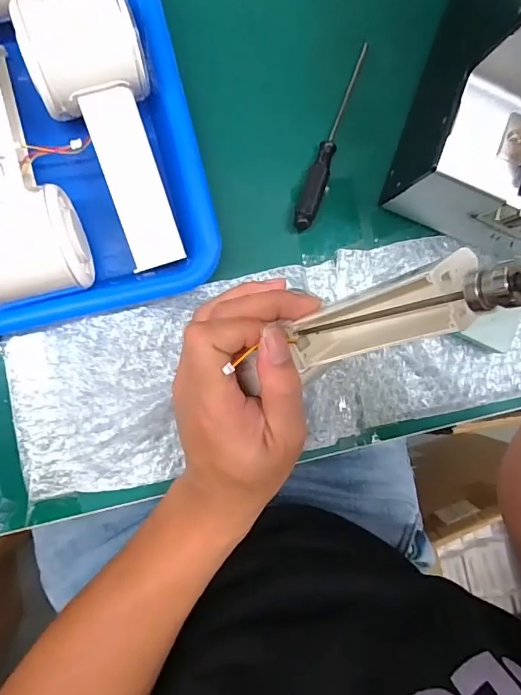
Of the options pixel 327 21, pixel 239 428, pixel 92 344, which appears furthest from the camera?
pixel 327 21

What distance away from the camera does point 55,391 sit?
0.978ft

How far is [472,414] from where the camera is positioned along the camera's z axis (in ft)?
1.116

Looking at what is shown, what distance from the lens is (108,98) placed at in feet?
0.862

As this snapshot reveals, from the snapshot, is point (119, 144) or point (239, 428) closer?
point (239, 428)

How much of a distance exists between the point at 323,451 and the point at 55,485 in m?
0.176

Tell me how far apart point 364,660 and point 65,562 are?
0.297 metres

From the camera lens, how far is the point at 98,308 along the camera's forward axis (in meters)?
0.282

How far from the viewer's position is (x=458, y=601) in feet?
1.069

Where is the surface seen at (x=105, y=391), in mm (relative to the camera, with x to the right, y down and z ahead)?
(-99, 28, 301)

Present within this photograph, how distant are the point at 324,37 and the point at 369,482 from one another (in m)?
0.392

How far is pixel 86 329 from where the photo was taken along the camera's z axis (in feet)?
0.967

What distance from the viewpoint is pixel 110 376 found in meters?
0.303

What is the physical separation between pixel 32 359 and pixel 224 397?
0.146 meters

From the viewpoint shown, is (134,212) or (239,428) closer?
(239,428)

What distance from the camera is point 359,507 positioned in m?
0.472

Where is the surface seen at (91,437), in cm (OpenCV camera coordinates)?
(-10.7, 5.7, 29.9)

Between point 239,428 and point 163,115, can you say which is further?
point 163,115

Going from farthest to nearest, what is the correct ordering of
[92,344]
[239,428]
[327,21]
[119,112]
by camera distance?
[327,21] > [92,344] > [119,112] > [239,428]

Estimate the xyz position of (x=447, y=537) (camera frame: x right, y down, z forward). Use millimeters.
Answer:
(267, 272, 675)

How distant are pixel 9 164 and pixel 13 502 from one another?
0.203 meters

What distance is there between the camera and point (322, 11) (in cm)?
33.2

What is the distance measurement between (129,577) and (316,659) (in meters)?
0.122
